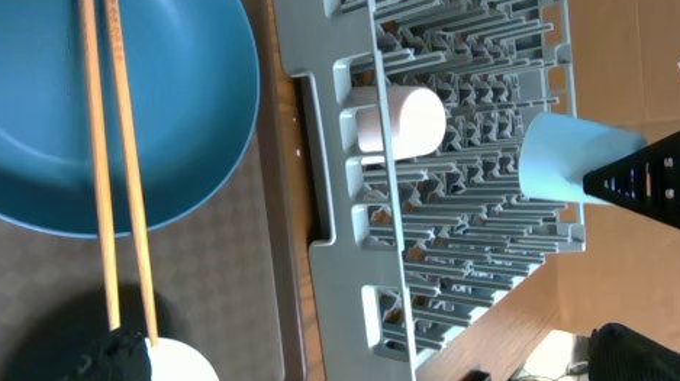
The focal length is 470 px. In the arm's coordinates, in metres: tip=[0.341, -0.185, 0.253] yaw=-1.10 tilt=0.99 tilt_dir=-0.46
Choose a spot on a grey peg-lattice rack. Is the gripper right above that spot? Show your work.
Grey peg-lattice rack: pixel (422, 2)
Going straight down, the gripper lands at: (3, 260)
Offset right in the image ~ 0.309 m
Offset up in the image ~ 0.237 m
Image right, in the arm's axes = (cos(yaw), sin(yaw)) = (cos(-1.10), sin(-1.10)) = (0.454, -0.891)
Image up, in the arm's axes = (-sin(yaw), cos(yaw)) = (0.891, 0.454)
Move = offset right * image right + offset up * image up = 0.309 * (0.454, -0.891) + 0.237 * (0.891, 0.454) = (0.351, -0.168) m
Goal = tip + move = (0.341, -0.185) + (0.351, -0.168) = (0.692, -0.353) m
Distance to move = sqrt(0.351**2 + (-0.168)**2) = 0.389 m
Lined up (within 0.02 m)? 0.389 >= 0.02, so no
